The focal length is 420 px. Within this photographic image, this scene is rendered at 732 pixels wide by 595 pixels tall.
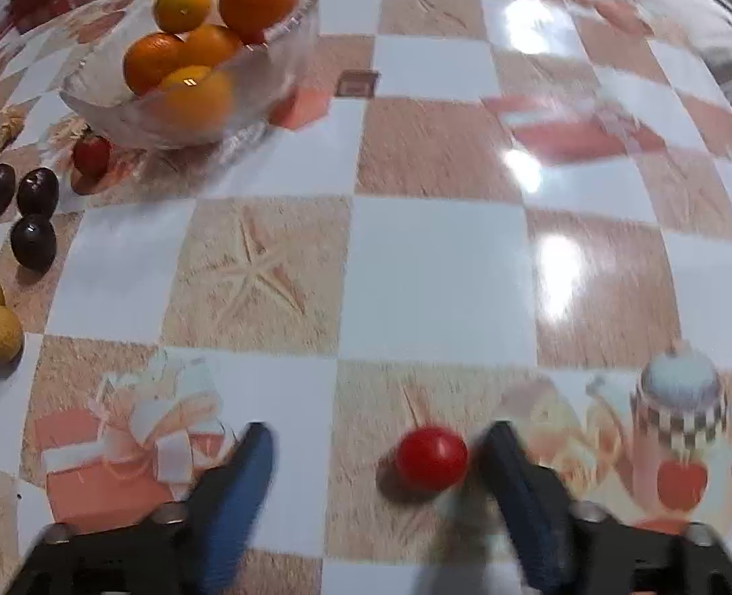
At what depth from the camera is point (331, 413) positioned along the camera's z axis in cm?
12.6

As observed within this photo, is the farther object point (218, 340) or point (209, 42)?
point (209, 42)

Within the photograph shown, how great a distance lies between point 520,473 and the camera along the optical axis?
8.7 centimetres

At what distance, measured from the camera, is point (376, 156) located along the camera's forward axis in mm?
168

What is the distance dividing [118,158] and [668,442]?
0.910 ft

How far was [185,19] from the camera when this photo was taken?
16.7 centimetres

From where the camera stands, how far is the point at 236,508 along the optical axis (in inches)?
3.17

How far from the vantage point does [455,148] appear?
0.553 feet

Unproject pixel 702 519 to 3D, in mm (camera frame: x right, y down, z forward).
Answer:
(127, 81, 100)

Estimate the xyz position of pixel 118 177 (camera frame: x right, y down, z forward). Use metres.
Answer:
(-0.123, -0.062, 0.174)

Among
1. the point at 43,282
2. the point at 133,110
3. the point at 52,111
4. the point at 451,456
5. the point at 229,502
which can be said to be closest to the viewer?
the point at 229,502

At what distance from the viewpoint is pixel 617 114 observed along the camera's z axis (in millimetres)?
181

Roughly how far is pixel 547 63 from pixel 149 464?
0.903 ft

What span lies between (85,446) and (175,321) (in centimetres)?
6.1

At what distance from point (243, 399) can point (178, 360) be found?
0.096 ft

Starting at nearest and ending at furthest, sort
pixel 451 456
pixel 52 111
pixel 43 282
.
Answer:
pixel 451 456, pixel 43 282, pixel 52 111

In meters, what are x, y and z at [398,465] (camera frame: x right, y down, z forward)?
(0.009, 0.047, 0.110)

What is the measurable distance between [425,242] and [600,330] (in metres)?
0.072

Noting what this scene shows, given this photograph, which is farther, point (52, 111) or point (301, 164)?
point (52, 111)

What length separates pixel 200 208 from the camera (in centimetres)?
16.1

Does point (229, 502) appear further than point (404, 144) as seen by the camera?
No

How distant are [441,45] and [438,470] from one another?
218 millimetres

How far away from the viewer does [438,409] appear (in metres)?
0.125
